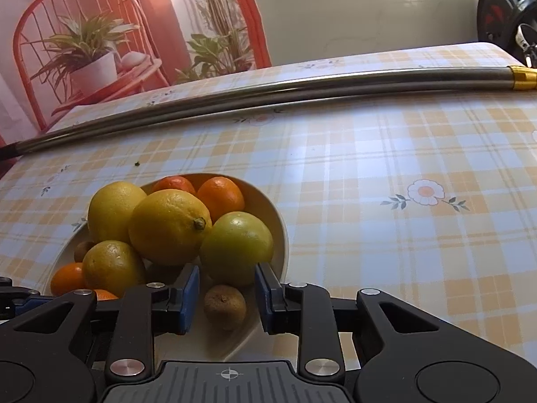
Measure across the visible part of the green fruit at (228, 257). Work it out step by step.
Real span ~ 4.8 cm
Endpoints: (211, 278), (261, 220)
Span in the image = sqrt((261 - 211)**2 + (278 - 220)**2) = 77 px
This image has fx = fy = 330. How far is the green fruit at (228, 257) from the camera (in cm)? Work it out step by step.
Distance from the camera = focal length * real span / span in the image = 330 * 4.8 / 77 = 20.6 cm
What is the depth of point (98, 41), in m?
0.809
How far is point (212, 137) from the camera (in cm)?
39.3
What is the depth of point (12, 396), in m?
0.042
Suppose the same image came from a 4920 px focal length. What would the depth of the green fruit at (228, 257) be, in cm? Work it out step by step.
Distance from the camera = focal length * real span / span in the image = 4920 * 4.8 / 77 = 306.7 cm
